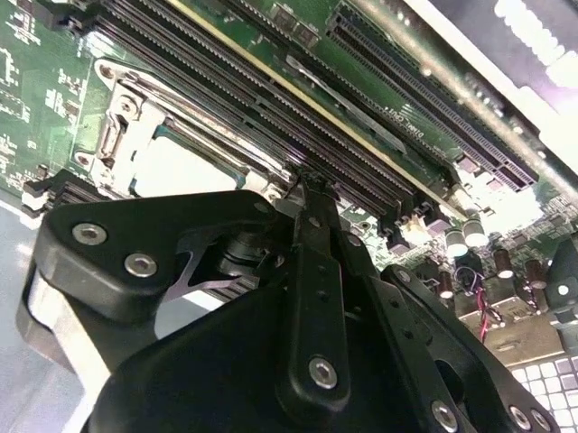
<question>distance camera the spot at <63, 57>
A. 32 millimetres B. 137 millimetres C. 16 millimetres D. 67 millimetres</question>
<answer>B.</answer>
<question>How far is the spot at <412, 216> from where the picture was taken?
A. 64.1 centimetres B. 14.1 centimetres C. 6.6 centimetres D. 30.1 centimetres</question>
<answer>B.</answer>
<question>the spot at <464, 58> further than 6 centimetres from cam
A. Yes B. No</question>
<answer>B.</answer>
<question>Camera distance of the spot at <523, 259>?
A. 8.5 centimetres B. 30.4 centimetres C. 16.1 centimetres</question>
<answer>C.</answer>
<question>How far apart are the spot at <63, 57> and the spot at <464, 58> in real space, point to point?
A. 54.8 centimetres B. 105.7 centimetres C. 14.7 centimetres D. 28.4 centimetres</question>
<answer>C.</answer>
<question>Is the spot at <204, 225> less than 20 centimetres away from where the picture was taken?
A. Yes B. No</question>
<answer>A.</answer>
